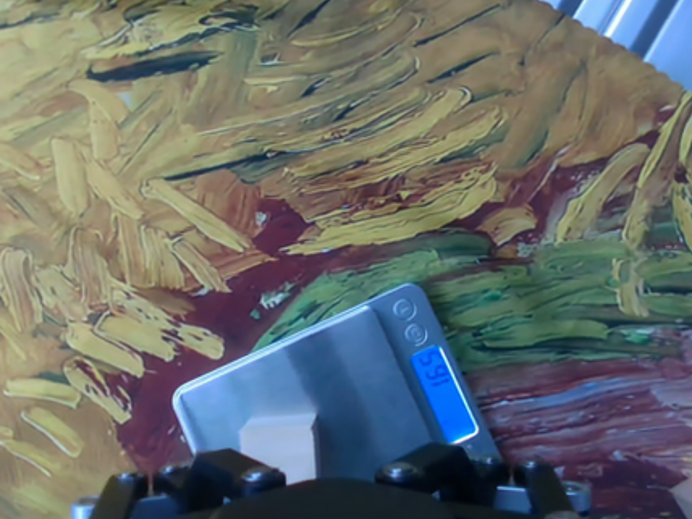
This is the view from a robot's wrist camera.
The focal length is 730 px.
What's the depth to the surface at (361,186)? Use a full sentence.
The distance from the camera to the surface at (361,186) is 0.348 m.
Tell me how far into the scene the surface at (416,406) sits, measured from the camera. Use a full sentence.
From the lens, the surface at (416,406) is about 0.329 m away.
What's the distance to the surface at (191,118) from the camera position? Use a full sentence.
The camera sees the surface at (191,118) at a depth of 0.353 m.
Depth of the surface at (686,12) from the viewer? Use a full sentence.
The surface at (686,12) lies at roughly 0.352 m from the camera.
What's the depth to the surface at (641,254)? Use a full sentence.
The depth of the surface at (641,254) is 0.343 m.
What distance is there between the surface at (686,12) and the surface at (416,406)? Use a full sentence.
The 3D distance between the surface at (686,12) and the surface at (416,406) comes to 0.228 m.
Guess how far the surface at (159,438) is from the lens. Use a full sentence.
The surface at (159,438) sits 0.342 m from the camera.
